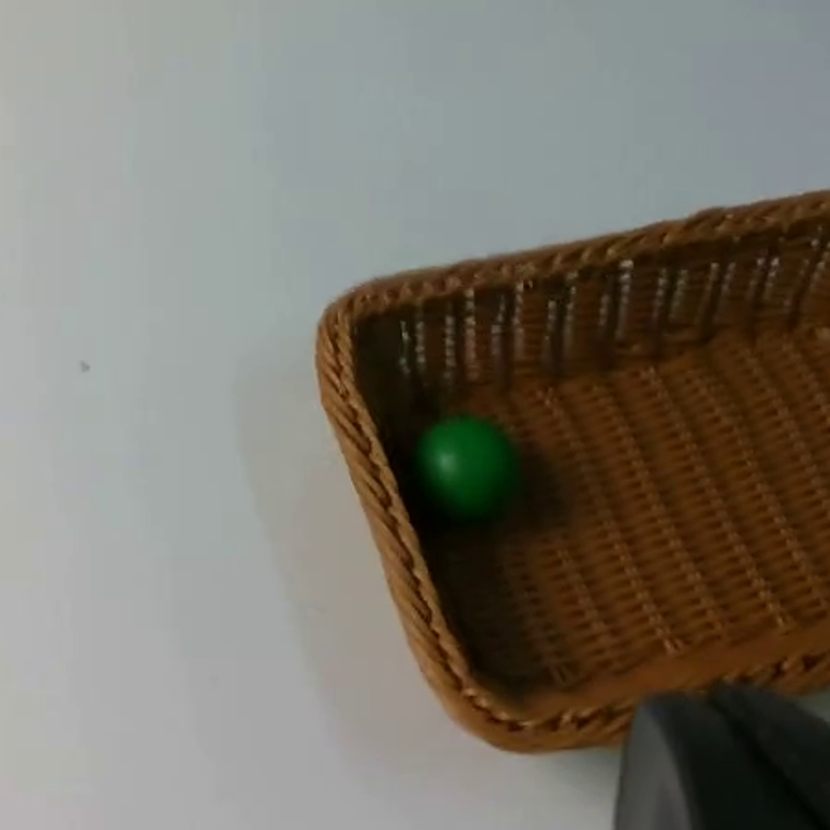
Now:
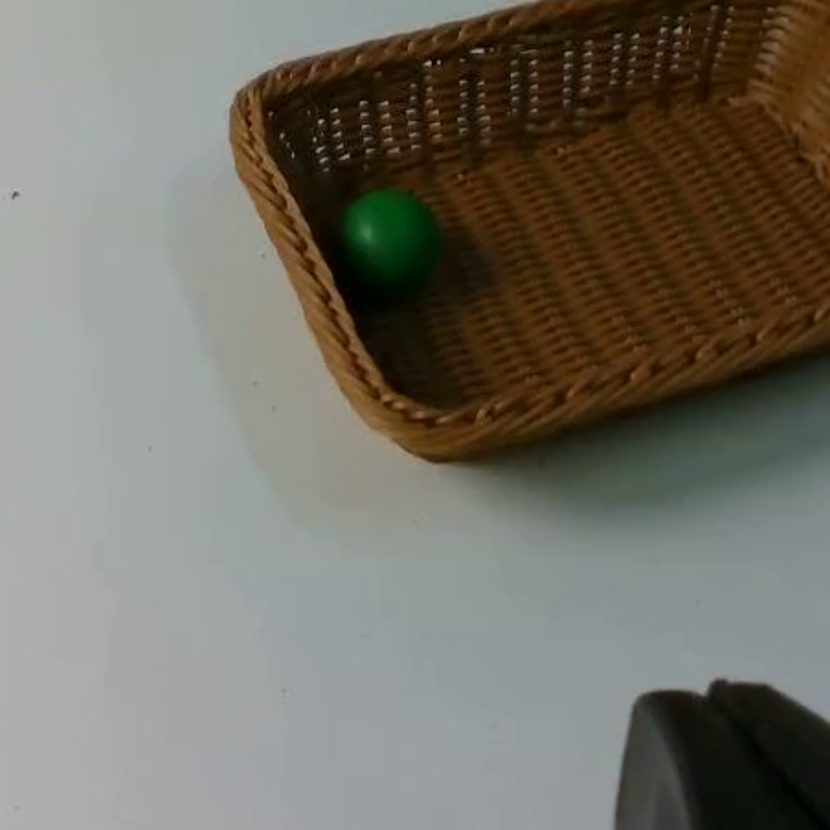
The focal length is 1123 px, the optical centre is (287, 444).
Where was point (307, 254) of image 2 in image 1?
[391, 510]
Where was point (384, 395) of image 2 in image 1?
[467, 688]
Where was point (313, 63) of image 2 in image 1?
[404, 281]
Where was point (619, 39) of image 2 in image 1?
[715, 269]
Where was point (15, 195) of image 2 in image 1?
[85, 370]
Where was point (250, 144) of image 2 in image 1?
[337, 372]
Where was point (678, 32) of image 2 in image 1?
[775, 264]
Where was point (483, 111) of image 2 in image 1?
[569, 332]
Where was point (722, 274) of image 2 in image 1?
[801, 534]
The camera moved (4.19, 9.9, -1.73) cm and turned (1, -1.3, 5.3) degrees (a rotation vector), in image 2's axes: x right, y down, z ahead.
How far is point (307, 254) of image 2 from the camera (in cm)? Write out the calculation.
Same point in image 1: (391, 510)
Lens distortion: small
Without the rotation = (391, 510) rotated by (-1, 1.3, -5.3) degrees = (423, 519)
Shift in y = 519 - 254 = 265 px
Pixels from centre = 519 - 444 = 75 px
Depth = (focal length × move down - pixels from centre × move ahead) / shift = (1123 × 9.9 - 75 × (-1.73)) / 265 = (11117.7 - (-129.75)) / 265 = 11247.45 / 265 = 42.4 cm
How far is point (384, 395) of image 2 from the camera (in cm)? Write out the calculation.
Same point in image 1: (467, 688)
Lens distortion: small
Without the rotation = (467, 688) rotated by (-1, 1.3, -5.3) degrees = (517, 691)
Shift in y = 691 - 395 = 296 px
Pixels from centre = 691 - 444 = 247 px
Depth = (focal length × move down - pixels from centre × move ahead) / shift = (1123 × 9.9 - 247 × (-1.73)) / 296 = (11117.7 - (-427.31)) / 296 = 11545.01 / 296 = 39.0 cm
